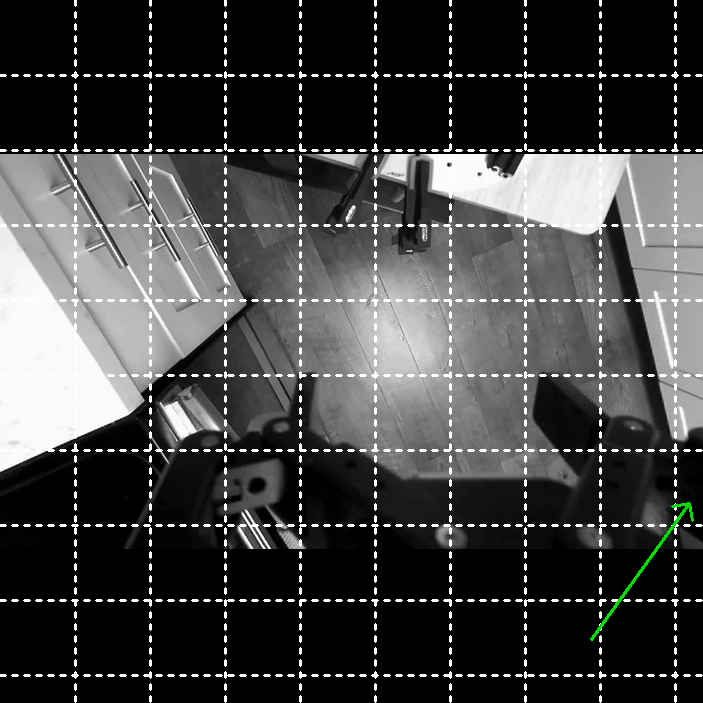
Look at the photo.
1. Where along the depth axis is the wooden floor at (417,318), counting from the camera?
1.39 meters
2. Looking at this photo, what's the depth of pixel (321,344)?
1.39 meters
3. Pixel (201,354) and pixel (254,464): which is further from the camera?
pixel (201,354)
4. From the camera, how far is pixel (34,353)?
0.43 meters
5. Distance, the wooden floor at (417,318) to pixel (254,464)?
1.31 meters
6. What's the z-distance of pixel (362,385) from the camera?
1.44 meters
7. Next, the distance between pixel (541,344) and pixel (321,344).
0.79 meters
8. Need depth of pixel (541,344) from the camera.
1.44 meters
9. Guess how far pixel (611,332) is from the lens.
1.45 meters
